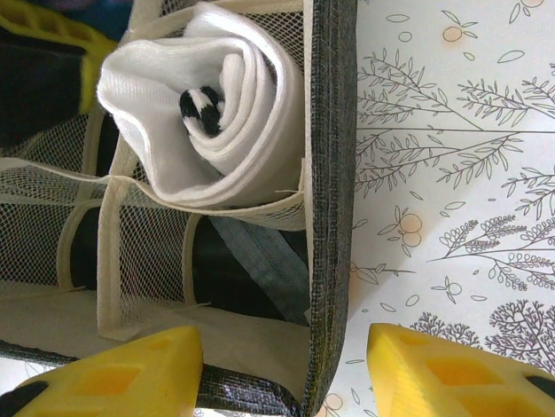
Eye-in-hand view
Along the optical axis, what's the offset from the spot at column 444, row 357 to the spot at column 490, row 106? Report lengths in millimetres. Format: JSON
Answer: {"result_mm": 95}
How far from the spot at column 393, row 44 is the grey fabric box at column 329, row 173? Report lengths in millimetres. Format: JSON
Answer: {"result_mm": 132}
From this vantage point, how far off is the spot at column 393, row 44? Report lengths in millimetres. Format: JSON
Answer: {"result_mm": 180}
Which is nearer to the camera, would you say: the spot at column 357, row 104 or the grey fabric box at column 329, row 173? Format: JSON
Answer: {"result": "grey fabric box at column 329, row 173"}
